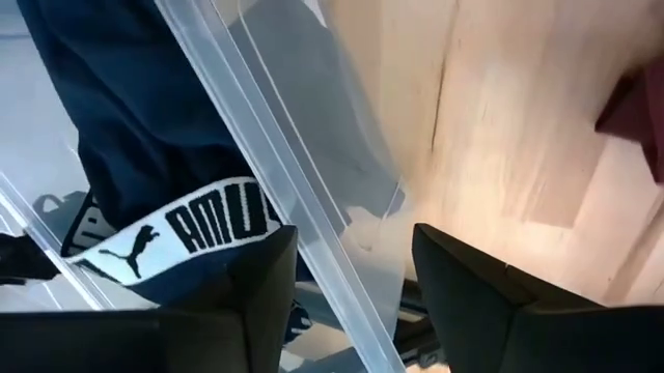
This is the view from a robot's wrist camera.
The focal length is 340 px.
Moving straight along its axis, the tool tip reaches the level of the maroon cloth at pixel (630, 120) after 80 mm.
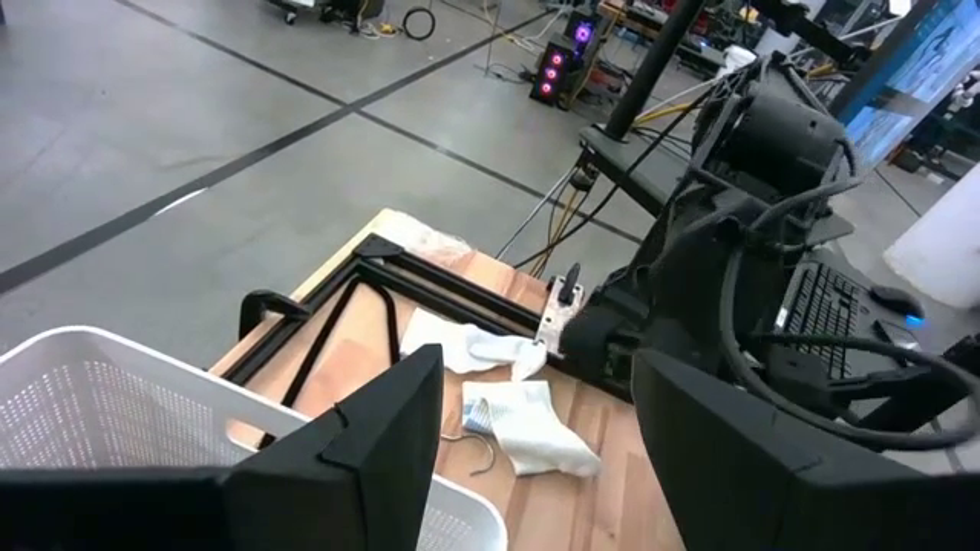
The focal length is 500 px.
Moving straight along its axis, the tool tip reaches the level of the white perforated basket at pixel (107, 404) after 235 mm.
